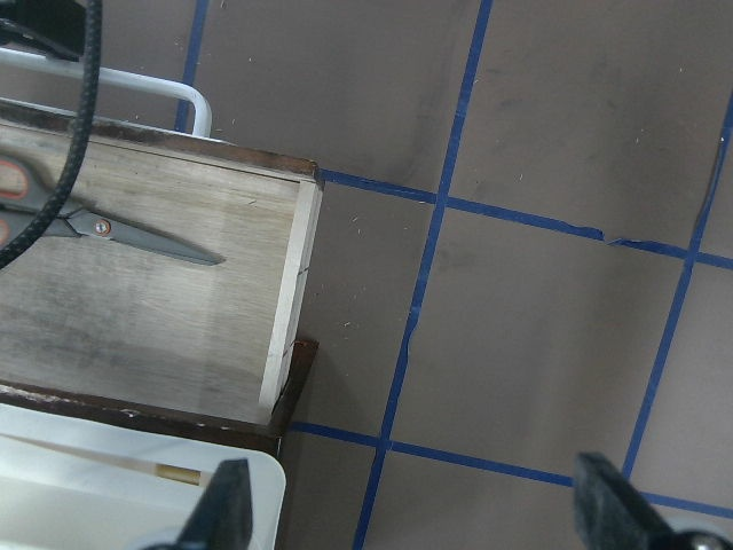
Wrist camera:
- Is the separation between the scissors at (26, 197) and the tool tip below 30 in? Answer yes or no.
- yes
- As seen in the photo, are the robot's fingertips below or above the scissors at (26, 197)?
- below
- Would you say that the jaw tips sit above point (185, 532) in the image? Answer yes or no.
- yes
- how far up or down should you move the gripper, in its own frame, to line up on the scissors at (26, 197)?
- 3.5 in up
